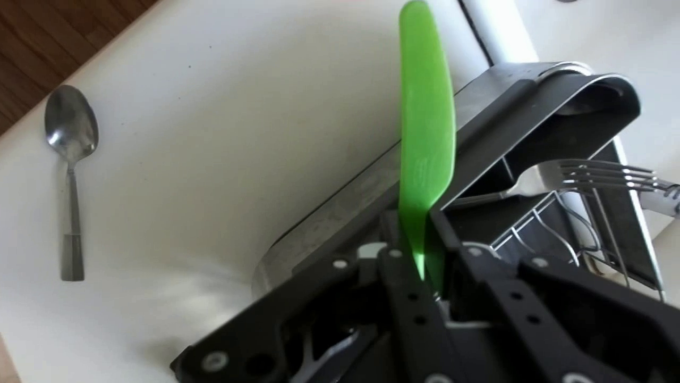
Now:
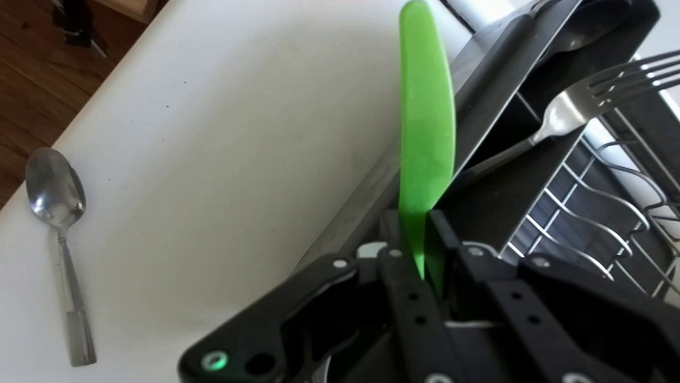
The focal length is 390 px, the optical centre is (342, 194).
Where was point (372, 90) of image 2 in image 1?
[381, 92]
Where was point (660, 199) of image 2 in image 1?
[594, 243]
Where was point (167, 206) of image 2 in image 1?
[171, 159]
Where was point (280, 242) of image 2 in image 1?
[266, 211]
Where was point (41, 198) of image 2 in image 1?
[58, 132]
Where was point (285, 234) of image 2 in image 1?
[272, 205]
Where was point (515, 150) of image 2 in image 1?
[489, 197]
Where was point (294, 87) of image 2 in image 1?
[311, 74]
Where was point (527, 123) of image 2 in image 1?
[503, 181]
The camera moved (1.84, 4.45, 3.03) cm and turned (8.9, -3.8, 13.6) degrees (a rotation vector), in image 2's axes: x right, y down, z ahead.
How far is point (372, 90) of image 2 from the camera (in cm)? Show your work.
In image 1: (381, 92)
Lens distortion: small
With the camera's turn undone = (381, 92) rotated by (-8.9, 3.8, -13.6) degrees = (388, 145)
Shift in y = 145 - 90 = 55 px
Pixels from centre = 145 - 194 = -49 px
Depth = (focal length · move down - pixels from centre · move ahead) / shift = (390 · 4.45 - (-49) · 3.03) / 55 = (1735.5 - (-148.47)) / 55 = 1883.97 / 55 = 34.3 cm
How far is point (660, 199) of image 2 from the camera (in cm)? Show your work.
In image 1: (594, 243)
Lens distortion: small
With the camera's turn undone = (594, 243) rotated by (-8.9, 3.8, -13.6) degrees = (650, 240)
Shift in y = 240 - 199 = 41 px
Pixels from centre = 240 - 194 = 46 px
Depth = (focal length · move down - pixels from centre · move ahead) / shift = (390 · 4.45 - 46 · 3.03) / 41 = (1735.5 - 139.38) / 41 = 1596.12 / 41 = 38.9 cm
